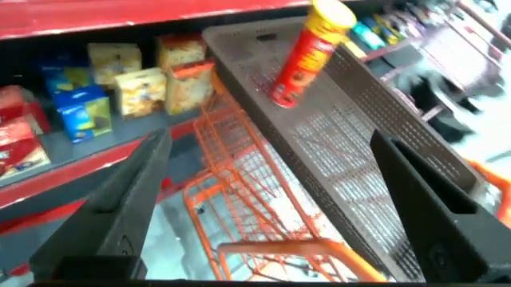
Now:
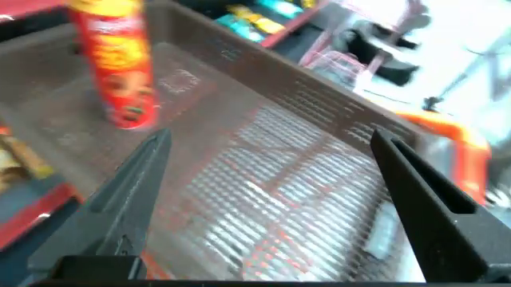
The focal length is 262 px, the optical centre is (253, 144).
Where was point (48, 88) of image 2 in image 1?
[235, 58]
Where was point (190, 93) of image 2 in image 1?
[318, 94]
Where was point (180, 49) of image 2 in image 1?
hidden
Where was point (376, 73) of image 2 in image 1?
[429, 123]
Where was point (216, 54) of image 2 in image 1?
[342, 72]
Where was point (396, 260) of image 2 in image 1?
hidden
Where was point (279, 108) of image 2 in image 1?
[375, 126]
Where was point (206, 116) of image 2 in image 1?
[327, 114]
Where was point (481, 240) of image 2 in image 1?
on the gripper
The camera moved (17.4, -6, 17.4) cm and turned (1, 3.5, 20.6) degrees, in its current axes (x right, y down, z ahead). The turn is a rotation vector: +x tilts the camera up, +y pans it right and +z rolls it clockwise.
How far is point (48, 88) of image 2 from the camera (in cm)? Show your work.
In image 1: (235, 58)
Lens distortion: small
With the camera's turn undone = (235, 58) rotated by (-1, -3.5, -20.6) degrees = (191, 77)
Parallax in x = 191 - 48 = 143 px
Pixels from centre = 191 - 253 = -62 px
Depth = (focal length × move right - pixels from centre × move ahead) / parallax = (262 × 17.4 - (-62) × 17.4) / 143 = (4558.8 - (-1078.8)) / 143 = 5637.6 / 143 = 39.4 cm
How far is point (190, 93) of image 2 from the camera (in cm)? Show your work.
In image 1: (318, 94)
Lens distortion: small
With the camera's turn undone = (318, 94) rotated by (-1, -3.5, -20.6) degrees = (281, 83)
Parallax in x = 281 - 190 = 91 px
Pixels from centre = 281 - 253 = 28 px
Depth = (focal length × move right - pixels from centre × move ahead) / parallax = (262 × 17.4 - 28 × 17.4) / 91 = (4558.8 - 487.2) / 91 = 4071.6 / 91 = 44.7 cm
